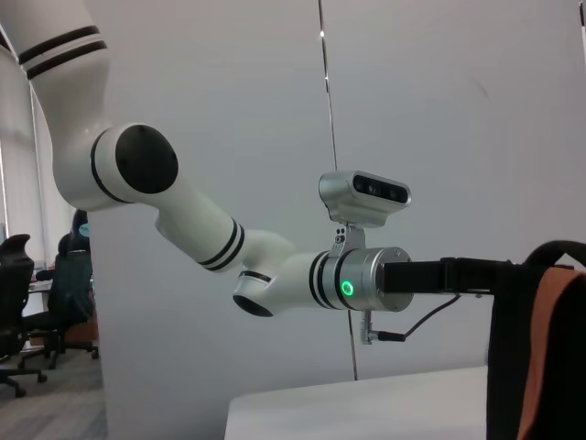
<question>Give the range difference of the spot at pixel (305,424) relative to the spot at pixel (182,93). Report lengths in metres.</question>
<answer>Roughly -0.196 meters.</answer>
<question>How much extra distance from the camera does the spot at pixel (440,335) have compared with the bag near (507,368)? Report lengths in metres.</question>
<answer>About 0.496 meters.</answer>
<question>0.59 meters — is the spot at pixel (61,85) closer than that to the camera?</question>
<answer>Yep</answer>
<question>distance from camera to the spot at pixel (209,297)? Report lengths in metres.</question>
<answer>It's about 0.872 meters away.</answer>
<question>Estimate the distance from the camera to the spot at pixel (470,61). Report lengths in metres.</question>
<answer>It's roughly 0.877 meters from the lens.</answer>
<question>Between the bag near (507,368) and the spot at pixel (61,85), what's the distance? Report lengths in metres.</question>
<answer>They're about 0.396 meters apart.</answer>
